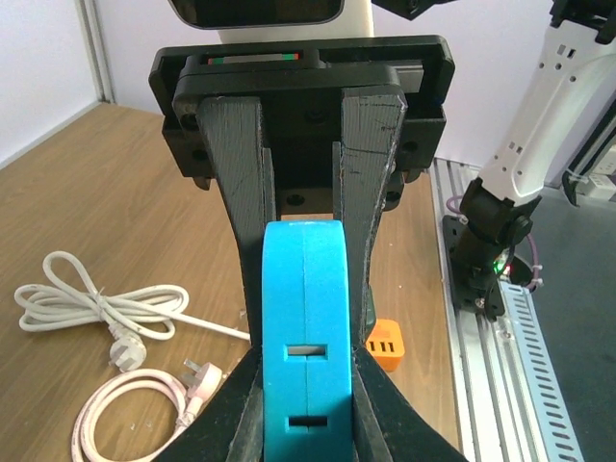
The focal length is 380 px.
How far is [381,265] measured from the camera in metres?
0.559

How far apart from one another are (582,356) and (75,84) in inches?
38.46

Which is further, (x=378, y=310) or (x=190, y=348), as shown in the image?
(x=378, y=310)

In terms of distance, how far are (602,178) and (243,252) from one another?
92.7cm

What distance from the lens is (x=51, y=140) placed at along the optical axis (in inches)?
26.40

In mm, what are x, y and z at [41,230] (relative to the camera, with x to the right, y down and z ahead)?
(-362, -6, 512)

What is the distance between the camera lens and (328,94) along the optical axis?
11.2 centimetres

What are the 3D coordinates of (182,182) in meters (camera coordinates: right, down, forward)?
(-0.209, -0.088, 0.634)

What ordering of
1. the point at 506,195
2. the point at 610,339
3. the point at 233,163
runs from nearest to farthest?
the point at 233,163 → the point at 506,195 → the point at 610,339

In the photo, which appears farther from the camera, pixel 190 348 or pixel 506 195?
pixel 506 195

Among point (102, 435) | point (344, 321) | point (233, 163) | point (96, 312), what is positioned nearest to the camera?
point (344, 321)

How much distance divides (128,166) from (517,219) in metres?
0.606

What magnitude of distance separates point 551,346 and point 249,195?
534 millimetres

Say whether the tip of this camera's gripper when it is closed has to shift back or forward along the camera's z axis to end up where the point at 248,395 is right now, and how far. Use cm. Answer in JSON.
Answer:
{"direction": "back", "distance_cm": 2.7}

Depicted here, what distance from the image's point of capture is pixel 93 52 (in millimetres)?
767

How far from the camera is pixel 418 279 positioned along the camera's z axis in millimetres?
548

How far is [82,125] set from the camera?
28.25 inches

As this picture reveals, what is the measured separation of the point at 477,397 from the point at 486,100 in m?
0.554

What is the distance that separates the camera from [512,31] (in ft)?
2.093

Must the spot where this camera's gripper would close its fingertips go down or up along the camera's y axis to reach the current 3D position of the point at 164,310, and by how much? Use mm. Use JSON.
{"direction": "down", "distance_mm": 49}

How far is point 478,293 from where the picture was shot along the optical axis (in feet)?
1.735

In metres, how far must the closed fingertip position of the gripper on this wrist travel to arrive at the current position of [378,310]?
0.416

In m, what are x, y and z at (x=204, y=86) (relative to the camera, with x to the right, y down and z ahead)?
(-0.031, -0.045, 0.113)

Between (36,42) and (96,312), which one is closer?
(96,312)

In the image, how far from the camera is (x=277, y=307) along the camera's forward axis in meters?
0.070

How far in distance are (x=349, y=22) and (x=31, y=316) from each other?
440 mm

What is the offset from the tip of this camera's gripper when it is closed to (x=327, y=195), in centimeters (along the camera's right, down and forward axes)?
(0.8, -5.0, 5.5)
